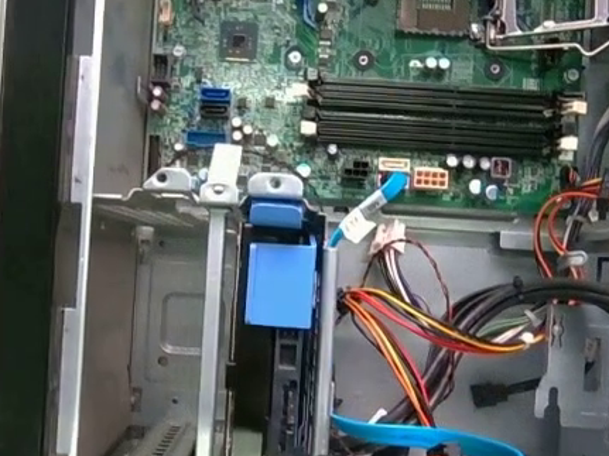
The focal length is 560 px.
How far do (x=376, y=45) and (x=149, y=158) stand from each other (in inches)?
5.70

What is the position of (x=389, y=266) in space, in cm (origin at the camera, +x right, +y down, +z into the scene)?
(4.6, 2.1, 30.8)

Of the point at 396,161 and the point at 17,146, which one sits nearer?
the point at 17,146

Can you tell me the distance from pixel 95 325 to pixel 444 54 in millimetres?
240

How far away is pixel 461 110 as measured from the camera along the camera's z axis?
1.053 feet

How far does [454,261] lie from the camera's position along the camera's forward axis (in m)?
0.332

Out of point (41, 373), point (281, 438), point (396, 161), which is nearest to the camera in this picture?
point (41, 373)

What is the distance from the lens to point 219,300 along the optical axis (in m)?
0.178

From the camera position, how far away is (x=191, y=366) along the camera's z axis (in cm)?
32.4

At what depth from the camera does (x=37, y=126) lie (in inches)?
6.32

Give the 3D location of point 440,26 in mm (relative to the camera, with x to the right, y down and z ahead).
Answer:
(77, -114, 329)

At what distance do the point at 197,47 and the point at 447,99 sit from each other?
0.144 metres

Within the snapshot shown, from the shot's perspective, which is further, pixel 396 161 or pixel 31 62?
pixel 396 161

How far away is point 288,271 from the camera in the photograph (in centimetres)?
17.7

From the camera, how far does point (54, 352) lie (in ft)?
0.521

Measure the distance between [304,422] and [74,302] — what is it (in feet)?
0.276

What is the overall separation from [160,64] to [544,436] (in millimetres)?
311

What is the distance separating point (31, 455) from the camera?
15.4 cm

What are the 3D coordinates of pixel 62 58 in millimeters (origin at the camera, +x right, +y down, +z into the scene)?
(-71, -49, 162)

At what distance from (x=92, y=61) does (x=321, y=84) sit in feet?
0.553

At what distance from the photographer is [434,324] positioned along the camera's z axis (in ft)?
0.846

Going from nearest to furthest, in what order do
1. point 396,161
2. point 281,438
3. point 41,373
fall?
1. point 41,373
2. point 281,438
3. point 396,161

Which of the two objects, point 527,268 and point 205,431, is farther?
point 527,268
